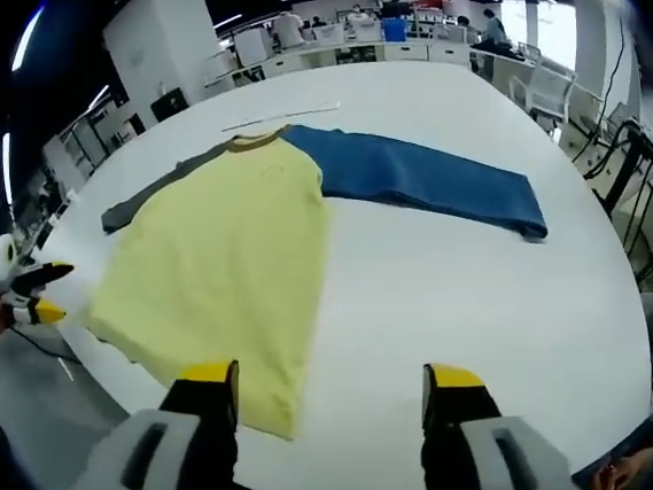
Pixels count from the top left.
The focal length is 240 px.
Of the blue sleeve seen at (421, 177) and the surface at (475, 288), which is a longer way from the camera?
It would be the blue sleeve seen at (421, 177).

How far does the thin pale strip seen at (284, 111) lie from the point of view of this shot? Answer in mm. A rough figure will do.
The thin pale strip seen at (284, 111) sits about 491 mm away.

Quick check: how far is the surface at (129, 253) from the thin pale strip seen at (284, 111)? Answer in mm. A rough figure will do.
approx 433 mm

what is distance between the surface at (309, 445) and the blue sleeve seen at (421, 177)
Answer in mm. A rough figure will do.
I'd say 274 mm.

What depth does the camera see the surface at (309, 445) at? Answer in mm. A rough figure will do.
I'd estimate 117 mm.

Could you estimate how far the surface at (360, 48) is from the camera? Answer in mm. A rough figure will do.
That's 3435 mm.

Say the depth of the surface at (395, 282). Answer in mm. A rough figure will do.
Around 182 mm.

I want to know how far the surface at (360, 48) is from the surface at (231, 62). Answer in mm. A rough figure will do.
Best guess: 2911 mm.

